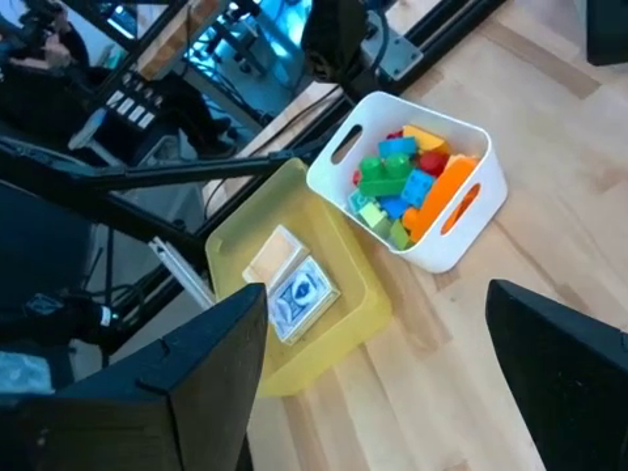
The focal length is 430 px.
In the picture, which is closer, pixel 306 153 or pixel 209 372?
pixel 209 372

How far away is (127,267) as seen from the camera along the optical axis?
294.9 cm

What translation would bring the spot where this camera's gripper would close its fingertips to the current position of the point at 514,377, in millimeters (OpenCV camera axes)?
(25, 13, -18)

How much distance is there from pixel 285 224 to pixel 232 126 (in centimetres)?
176.2

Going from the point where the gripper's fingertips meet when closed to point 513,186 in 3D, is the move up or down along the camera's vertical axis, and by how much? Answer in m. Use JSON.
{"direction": "up", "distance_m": 0.068}

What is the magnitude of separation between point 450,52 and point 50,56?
1553 mm

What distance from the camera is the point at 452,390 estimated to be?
377mm

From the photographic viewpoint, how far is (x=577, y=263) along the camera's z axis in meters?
0.351

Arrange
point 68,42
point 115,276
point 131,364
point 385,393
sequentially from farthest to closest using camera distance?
point 115,276
point 68,42
point 385,393
point 131,364

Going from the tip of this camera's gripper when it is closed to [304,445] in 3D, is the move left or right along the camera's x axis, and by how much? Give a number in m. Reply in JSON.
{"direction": "left", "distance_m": 0.029}

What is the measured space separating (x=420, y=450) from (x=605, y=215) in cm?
26.4

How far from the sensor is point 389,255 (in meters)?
0.485

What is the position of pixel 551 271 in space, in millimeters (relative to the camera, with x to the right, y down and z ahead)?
(211, 32, 362)

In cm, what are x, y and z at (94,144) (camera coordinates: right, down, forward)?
(-90.1, -37.6, 181.9)

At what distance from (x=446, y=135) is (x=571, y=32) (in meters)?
0.190

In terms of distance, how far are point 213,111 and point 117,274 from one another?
1.507 metres

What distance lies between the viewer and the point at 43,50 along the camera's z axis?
61.39 inches

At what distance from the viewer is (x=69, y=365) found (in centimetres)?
275.6

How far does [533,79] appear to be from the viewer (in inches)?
17.92

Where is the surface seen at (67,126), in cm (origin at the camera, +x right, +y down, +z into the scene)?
(-99.7, -44.4, 179.2)

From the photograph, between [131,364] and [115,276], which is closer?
[131,364]

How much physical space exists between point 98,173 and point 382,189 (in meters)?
0.360

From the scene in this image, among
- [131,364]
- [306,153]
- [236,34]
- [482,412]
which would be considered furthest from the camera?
[236,34]

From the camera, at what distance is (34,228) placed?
10.039 ft

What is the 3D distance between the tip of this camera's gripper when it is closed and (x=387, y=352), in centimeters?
34.8

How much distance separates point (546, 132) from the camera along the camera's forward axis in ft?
1.377
